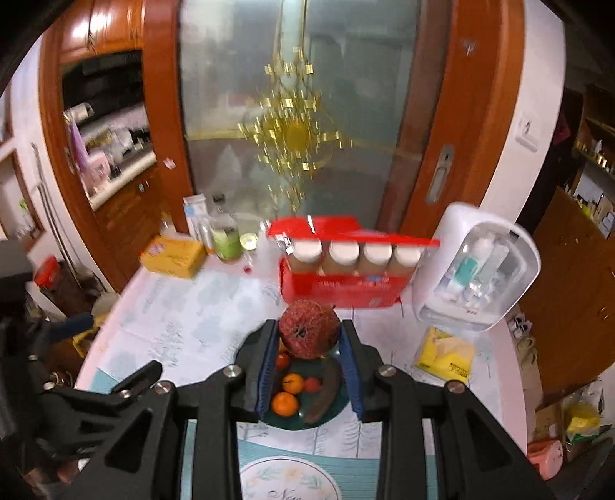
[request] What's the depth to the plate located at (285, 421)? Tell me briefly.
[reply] Its depth is about 34.7cm.
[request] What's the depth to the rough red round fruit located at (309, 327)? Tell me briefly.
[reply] Its depth is about 10.5cm.
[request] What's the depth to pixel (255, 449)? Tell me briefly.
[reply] Its depth is about 31.6cm.
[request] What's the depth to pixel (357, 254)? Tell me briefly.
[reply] Its depth is about 41.4cm.
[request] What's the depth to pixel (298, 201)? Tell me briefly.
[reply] Its depth is about 60.1cm.
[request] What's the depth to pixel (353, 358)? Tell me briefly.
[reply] Its depth is about 8.4cm.
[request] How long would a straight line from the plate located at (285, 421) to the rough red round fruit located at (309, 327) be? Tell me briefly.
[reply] My estimate is 35.0cm.
